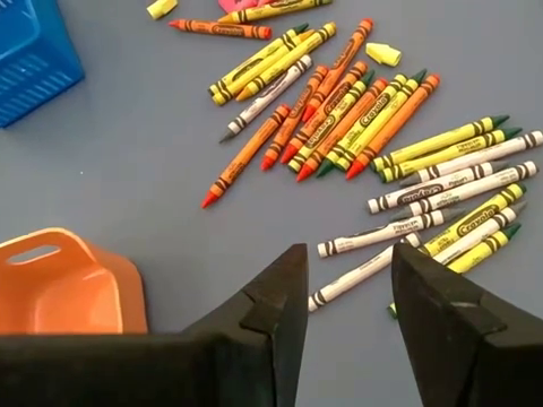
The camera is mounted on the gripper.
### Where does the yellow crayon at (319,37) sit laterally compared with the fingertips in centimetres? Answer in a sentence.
I'd say 1.0 centimeters left.

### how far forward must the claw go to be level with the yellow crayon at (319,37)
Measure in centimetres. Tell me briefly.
Around 20.2 centimeters forward.

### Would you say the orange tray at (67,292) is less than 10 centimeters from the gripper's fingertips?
no

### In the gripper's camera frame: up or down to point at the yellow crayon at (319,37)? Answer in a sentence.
Shift up.

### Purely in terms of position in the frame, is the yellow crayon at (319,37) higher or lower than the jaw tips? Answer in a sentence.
In the frame, the yellow crayon at (319,37) appears higher than the jaw tips.

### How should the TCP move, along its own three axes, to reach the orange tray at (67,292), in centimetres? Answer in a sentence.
Move 18.4 centimeters left, 9.1 centimeters down and 11.8 centimeters forward.

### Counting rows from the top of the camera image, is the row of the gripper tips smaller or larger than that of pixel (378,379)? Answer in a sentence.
The row number is smaller for the gripper tips.

